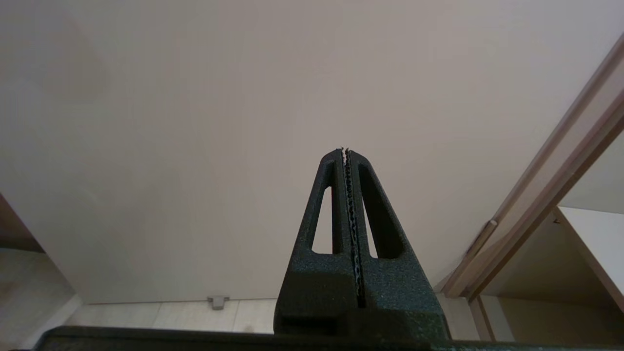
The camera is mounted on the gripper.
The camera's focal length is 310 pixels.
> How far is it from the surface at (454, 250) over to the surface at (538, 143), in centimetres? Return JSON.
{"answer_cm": 30.7}
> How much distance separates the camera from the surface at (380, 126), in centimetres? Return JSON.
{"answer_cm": 46.9}
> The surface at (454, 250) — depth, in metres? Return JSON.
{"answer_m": 0.725}
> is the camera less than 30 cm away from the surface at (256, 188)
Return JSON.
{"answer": false}
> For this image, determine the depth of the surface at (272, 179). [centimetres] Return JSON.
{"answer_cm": 52.0}
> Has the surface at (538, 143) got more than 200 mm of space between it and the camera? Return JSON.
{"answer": true}
